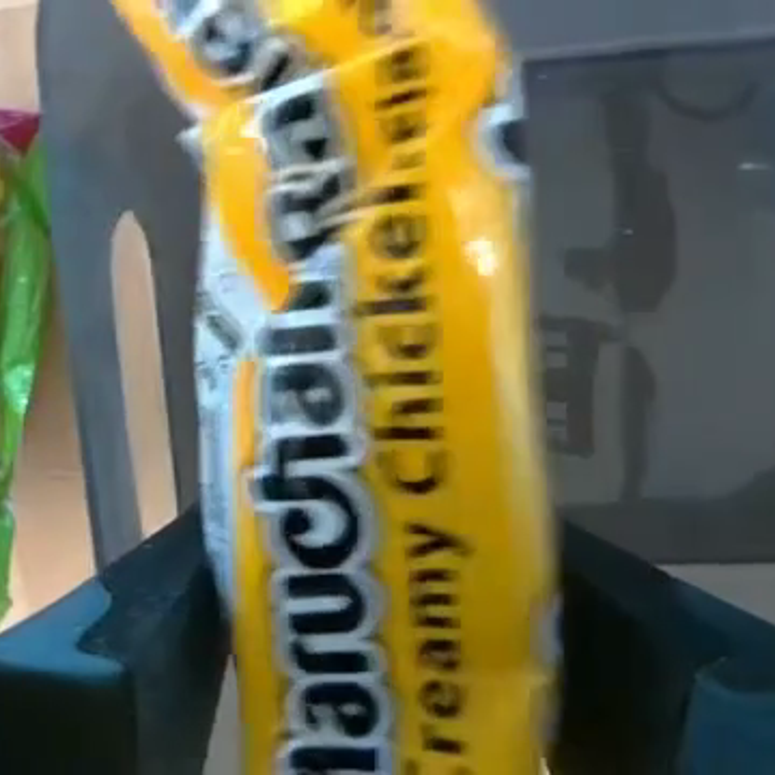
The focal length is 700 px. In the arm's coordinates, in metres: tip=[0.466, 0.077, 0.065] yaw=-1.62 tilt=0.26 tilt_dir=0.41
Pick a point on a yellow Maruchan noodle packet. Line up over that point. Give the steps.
Yellow Maruchan noodle packet: at (377, 494)
Where the gripper would land: (358, 515)
Error right in the image ≈ 0.002 m
Error up in the image ≈ 0.015 m
Image right, in the arm's axes = (cos(yaw), sin(yaw)) = (cos(-1.62), sin(-1.62)) = (-0.049, -0.999)
Image up, in the arm's axes = (-sin(yaw), cos(yaw)) = (0.999, -0.049)
Move = error right * image right + error up * image up = 0.002 * (-0.049, -0.999) + 0.015 * (0.999, -0.049) = (0.015, -0.003) m
Goal = tip + move = (0.466, 0.077) + (0.015, -0.003) = (0.481, 0.074) m
Length of the move = sqrt(0.015^2 + (-0.003)^2) = 0.015 m
Lined up already (within 0.02 m)? 0.015 < 0.02, so yes
